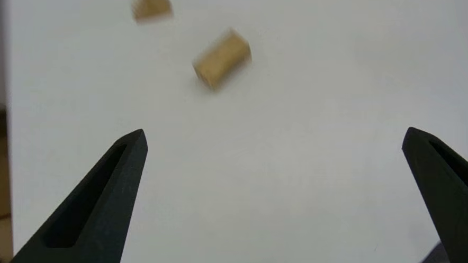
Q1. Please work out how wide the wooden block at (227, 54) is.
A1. In reality, the wooden block at (227, 54) is 0.033 m wide.

